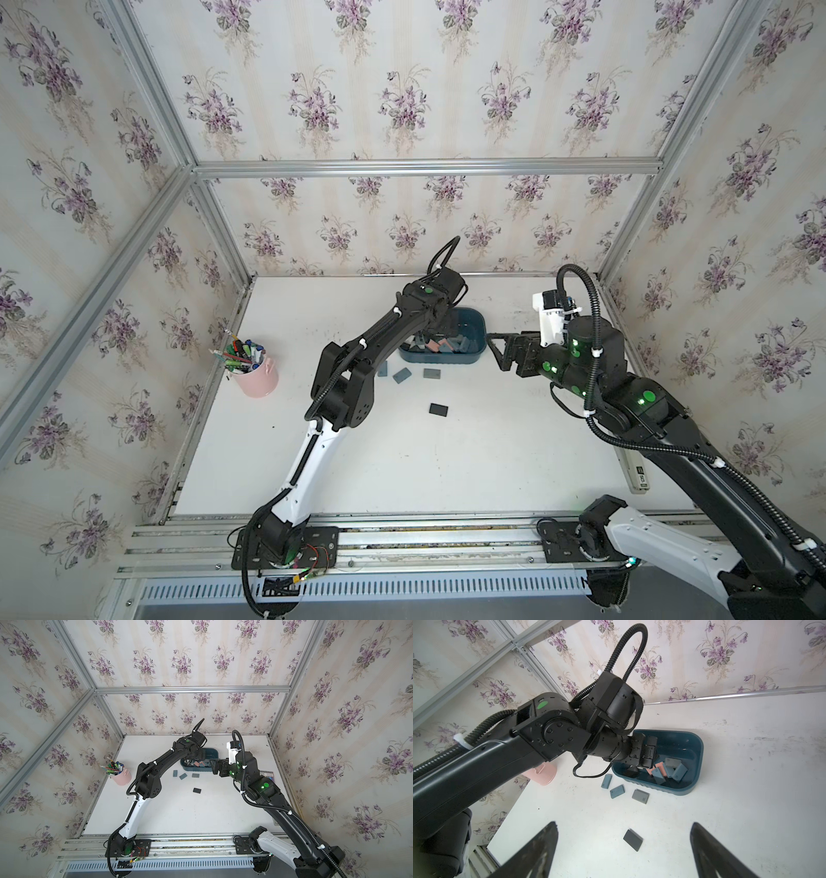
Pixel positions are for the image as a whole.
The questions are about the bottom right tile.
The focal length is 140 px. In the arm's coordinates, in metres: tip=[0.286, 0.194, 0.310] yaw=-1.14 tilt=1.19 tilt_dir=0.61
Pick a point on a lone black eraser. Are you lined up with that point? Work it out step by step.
Lone black eraser: at (633, 839)
Going straight down, the gripper lands at: (678, 862)
Error right in the picture: about -0.098 m
Error up in the picture: about 0.043 m
Picture right, in the arm's axes = (cos(yaw), sin(yaw)) = (cos(-1.14), sin(-1.14)) = (0.418, -0.909)
Picture up, in the arm's axes = (-sin(yaw), cos(yaw)) = (0.909, 0.418)
Move = error right * picture right + error up * picture up = -0.098 * (0.418, -0.909) + 0.043 * (0.909, 0.418) = (-0.002, 0.107) m
New position = tip + move = (0.286, 0.194) + (-0.002, 0.107) = (0.284, 0.301) m
Length of the move = sqrt((-0.002)^2 + 0.107^2) = 0.107 m
Lined up (within 0.02 m)? 0.107 >= 0.02, so no
